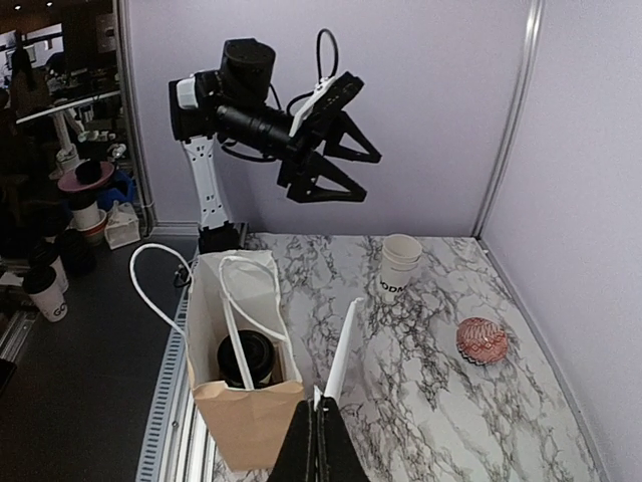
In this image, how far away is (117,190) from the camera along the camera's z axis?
3.089 ft

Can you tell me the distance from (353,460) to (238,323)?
0.492m

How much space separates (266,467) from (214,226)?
1.570 ft

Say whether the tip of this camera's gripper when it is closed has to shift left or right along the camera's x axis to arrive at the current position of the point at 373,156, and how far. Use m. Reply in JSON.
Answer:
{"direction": "right", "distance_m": 0.078}

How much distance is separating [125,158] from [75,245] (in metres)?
0.600

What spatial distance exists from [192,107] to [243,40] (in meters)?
0.299

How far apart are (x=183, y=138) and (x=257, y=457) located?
1.893ft

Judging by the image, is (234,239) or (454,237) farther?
(454,237)

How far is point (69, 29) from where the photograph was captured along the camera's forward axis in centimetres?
64.5

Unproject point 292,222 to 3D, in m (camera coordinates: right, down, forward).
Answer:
(-0.059, -0.047, 1.013)

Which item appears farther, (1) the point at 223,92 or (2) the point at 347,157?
(2) the point at 347,157

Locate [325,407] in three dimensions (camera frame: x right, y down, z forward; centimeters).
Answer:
(0.3, 4.5, 8.5)

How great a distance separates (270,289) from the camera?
50.7 cm

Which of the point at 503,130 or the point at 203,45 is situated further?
the point at 503,130

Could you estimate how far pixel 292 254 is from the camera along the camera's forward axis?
35.55 inches

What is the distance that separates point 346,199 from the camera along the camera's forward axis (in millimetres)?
387

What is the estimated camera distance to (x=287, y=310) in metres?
0.741

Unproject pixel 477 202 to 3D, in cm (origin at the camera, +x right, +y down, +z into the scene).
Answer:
(52.0, -11.4, 100.1)

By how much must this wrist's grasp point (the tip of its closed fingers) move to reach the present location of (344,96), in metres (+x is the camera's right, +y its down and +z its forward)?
(0.031, -0.193, 0.233)

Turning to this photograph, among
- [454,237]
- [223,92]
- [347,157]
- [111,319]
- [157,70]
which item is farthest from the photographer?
[454,237]

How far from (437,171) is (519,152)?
0.810ft

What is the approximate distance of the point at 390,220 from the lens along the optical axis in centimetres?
102.4

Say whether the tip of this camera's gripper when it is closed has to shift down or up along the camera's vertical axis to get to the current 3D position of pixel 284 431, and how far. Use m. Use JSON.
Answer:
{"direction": "down", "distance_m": 0.177}

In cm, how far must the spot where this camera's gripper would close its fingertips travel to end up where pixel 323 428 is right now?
1.9

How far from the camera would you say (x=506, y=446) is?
48.1 centimetres

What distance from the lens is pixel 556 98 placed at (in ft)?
2.131

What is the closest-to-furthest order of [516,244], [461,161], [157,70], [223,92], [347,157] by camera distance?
[223,92], [347,157], [157,70], [516,244], [461,161]
